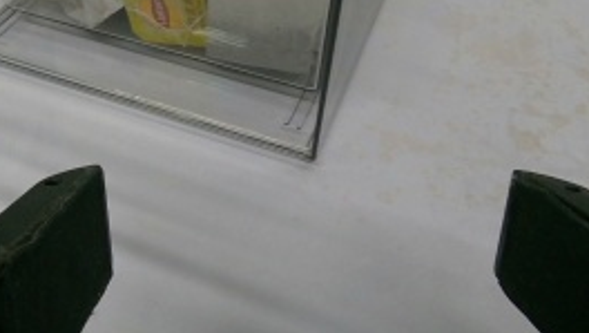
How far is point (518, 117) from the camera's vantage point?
0.614ft

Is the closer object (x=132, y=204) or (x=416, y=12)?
(x=132, y=204)

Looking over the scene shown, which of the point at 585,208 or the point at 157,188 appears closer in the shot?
the point at 585,208

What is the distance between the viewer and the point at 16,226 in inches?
2.70

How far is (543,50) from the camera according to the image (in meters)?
0.212

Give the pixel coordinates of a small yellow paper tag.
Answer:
[163, 12]

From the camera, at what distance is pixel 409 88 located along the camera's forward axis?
19.3 cm

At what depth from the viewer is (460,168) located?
170 millimetres

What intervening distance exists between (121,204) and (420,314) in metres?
0.097

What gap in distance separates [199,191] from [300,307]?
50mm

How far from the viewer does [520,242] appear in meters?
0.093

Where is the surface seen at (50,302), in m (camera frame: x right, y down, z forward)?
(-0.037, 0.021, 0.070)

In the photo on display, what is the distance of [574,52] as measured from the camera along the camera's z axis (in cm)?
21.3

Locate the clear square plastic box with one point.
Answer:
(315, 77)

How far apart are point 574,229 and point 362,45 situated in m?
0.139

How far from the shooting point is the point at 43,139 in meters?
0.166

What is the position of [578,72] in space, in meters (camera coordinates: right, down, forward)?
(0.115, -0.038, 0.205)

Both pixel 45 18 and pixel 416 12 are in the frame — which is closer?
pixel 45 18

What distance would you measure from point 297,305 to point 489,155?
0.089 meters
